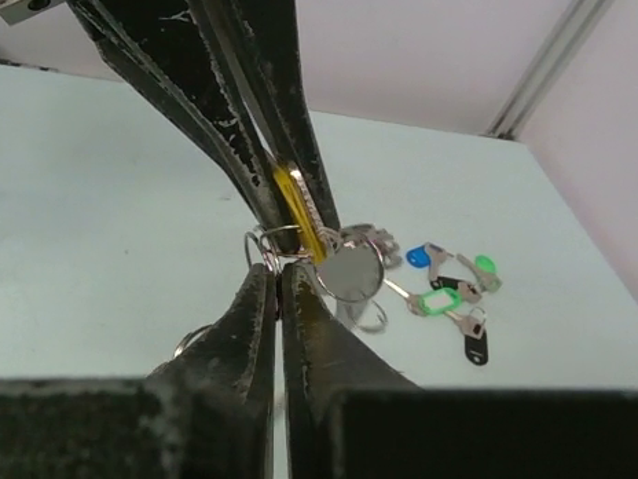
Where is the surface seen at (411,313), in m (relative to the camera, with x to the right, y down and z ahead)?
(0.084, 0.067, 0.553)

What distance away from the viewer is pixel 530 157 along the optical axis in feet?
2.741

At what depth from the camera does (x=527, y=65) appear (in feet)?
2.729

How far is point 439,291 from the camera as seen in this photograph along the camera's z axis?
0.581m

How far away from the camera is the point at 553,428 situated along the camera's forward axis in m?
0.034

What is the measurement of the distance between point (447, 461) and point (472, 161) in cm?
77.5

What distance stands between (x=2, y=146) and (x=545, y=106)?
692 millimetres

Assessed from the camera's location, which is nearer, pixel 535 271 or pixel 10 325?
pixel 10 325

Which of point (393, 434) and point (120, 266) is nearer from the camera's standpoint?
point (393, 434)

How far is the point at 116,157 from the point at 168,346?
8.37 inches

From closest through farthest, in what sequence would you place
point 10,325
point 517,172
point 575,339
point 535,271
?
point 10,325 < point 575,339 < point 535,271 < point 517,172

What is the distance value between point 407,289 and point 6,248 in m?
0.352

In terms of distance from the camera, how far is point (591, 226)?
75.6 centimetres

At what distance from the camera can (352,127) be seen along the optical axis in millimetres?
736

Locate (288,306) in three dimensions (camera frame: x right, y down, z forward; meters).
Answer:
(-0.006, 0.013, 0.113)

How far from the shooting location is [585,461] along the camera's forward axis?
0.033 meters

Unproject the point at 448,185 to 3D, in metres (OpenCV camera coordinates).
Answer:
(0.155, -0.066, 0.720)

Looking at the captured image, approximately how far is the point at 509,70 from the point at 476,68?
0.052m

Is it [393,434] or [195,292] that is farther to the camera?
[195,292]

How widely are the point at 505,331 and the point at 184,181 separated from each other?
34.0 cm

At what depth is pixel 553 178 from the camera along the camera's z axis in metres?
0.816

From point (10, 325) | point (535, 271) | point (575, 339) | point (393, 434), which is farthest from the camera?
point (535, 271)

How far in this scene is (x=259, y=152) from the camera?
0.123 m
